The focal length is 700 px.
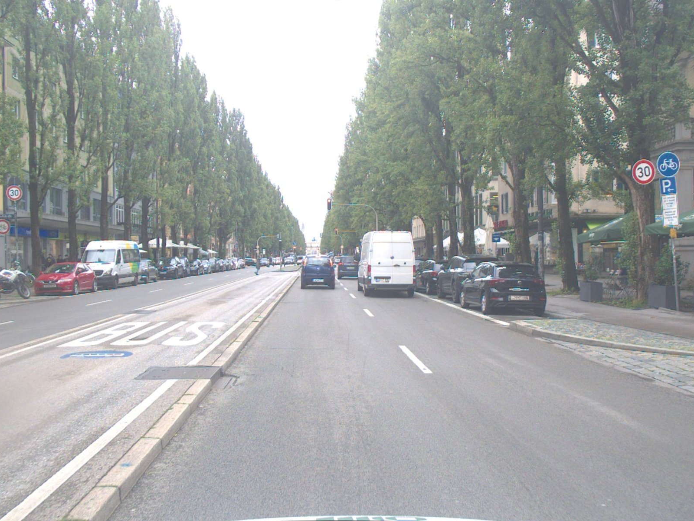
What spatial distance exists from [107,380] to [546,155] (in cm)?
1894

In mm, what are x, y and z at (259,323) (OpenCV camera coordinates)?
(-1903, 1295, 15174)

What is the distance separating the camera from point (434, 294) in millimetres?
29166

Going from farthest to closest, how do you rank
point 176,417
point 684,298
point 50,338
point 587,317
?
point 684,298 → point 587,317 → point 50,338 → point 176,417

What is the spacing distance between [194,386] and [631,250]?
56.0 feet

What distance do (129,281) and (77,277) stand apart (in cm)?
796

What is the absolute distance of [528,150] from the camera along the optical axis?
28.7 m

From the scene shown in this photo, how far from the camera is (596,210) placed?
45.1 meters

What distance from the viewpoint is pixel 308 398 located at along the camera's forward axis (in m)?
7.68

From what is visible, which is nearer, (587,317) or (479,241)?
(587,317)

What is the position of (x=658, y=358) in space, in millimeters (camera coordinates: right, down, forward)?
(4658, 1394, 10563)

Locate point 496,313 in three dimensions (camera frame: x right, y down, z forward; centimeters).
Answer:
(416, 140, 1963)

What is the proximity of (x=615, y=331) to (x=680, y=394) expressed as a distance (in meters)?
5.56

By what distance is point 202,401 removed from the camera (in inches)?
289

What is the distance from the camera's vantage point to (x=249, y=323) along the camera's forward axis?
15063 millimetres

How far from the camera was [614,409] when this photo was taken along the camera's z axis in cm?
726

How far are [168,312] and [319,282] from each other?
17.0m

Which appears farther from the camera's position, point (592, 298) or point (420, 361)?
point (592, 298)

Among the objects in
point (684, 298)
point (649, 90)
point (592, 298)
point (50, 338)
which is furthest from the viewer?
point (592, 298)

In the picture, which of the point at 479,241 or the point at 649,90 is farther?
the point at 479,241

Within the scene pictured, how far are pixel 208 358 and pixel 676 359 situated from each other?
6.78 metres

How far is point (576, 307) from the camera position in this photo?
67.8 feet

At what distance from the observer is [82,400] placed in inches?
273
